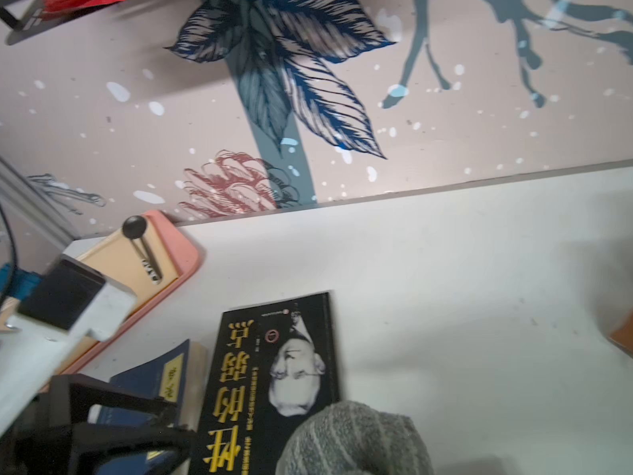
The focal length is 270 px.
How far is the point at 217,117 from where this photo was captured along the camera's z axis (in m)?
0.435

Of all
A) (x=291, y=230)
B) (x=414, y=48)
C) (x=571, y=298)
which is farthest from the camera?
(x=291, y=230)

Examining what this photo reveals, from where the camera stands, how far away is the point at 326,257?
40.7cm

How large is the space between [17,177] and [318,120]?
0.640m

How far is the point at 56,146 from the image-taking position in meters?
0.498

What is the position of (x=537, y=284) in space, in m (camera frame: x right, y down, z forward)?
(0.247, 0.049, 0.305)

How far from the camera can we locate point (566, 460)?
0.219 meters

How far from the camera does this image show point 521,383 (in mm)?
254

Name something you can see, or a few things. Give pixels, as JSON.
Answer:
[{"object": "grey cloth", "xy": [351, 441]}]

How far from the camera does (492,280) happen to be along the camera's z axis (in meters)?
0.321

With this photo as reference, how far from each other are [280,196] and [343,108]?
185 mm

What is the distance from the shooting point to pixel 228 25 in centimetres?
36.2

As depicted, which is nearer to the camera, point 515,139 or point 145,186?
point 515,139

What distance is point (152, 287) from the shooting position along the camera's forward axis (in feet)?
1.491

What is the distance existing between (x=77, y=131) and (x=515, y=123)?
2.372 feet

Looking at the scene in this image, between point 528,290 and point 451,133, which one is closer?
point 528,290

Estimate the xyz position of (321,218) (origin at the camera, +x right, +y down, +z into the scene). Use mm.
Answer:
(8, -31, 470)

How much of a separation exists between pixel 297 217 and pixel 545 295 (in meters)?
0.351
